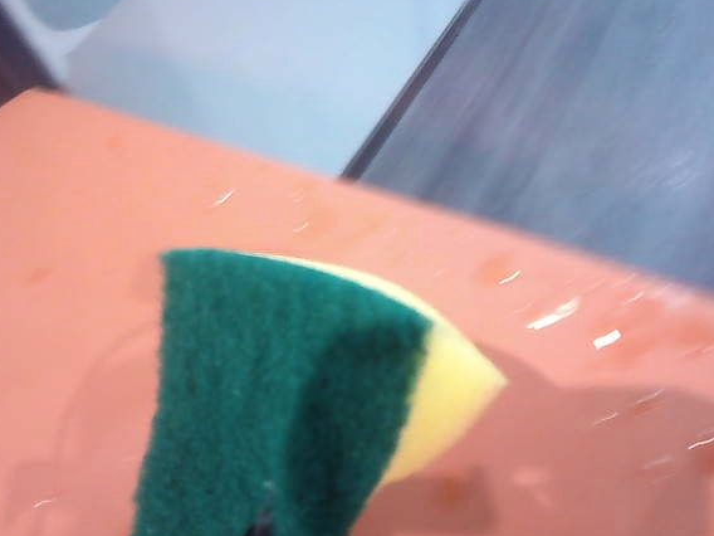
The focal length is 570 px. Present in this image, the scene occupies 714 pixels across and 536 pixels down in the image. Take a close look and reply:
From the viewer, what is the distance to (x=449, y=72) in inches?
52.62

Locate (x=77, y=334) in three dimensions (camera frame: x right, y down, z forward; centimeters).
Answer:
(-13.4, 3.2, 27.6)

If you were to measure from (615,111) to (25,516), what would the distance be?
1.236 metres

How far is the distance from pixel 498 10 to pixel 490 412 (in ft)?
4.695

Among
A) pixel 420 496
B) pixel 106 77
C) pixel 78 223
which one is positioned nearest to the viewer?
pixel 420 496

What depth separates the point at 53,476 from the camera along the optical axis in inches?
9.38

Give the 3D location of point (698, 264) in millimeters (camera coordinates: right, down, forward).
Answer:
(573, -5, 961)

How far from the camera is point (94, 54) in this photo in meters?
0.576

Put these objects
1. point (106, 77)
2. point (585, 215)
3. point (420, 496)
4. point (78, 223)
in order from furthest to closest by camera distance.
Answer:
point (585, 215)
point (106, 77)
point (78, 223)
point (420, 496)

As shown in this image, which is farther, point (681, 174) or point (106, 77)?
point (681, 174)

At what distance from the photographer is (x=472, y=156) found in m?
1.182

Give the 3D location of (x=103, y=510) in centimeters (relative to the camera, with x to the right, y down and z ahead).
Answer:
(-10.0, 9.5, 22.7)

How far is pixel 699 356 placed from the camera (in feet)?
0.723

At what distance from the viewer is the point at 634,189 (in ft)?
3.503

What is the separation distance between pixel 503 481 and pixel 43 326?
225 millimetres

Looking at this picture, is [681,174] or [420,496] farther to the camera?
[681,174]

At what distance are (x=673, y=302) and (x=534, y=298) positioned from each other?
5.4cm

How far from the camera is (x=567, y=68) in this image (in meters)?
1.275

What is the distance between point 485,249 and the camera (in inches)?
10.33

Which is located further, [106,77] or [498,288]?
[106,77]

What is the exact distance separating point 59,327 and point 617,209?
3.279ft

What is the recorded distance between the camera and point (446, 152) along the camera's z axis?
1199mm

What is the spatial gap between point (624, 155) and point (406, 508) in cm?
108.1
